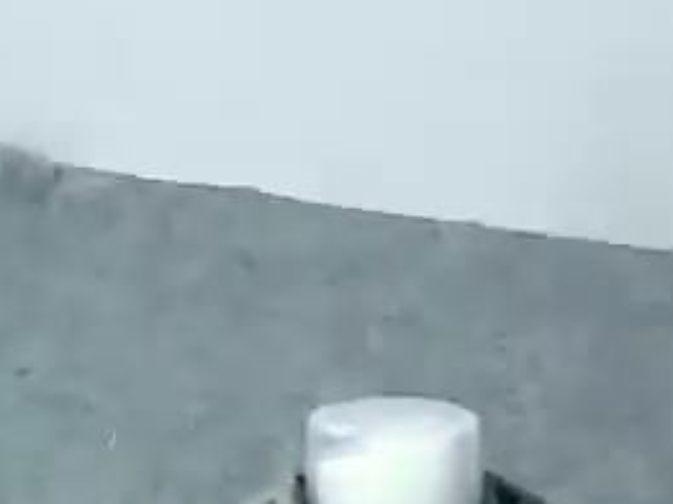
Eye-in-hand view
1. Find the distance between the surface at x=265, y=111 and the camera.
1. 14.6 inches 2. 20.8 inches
2
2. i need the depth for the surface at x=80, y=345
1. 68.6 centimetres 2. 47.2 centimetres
2
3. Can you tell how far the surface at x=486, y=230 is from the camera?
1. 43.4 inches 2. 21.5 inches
2
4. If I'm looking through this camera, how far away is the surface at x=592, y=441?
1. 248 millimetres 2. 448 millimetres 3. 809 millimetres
2
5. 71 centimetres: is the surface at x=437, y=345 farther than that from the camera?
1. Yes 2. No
2
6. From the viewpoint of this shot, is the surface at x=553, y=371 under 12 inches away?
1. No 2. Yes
1
